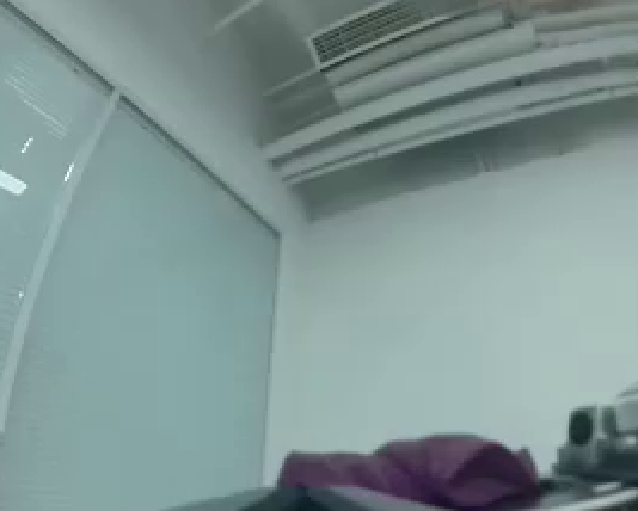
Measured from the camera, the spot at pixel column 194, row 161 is 5.0 feet away.
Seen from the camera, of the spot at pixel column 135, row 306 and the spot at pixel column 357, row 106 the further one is the spot at pixel column 357, row 106.
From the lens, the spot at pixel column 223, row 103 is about 5.9 feet away.
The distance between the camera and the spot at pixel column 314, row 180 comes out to 8.2 feet.
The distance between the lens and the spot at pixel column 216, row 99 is 5.7 feet.
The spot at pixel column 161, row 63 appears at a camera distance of 4.8 feet.
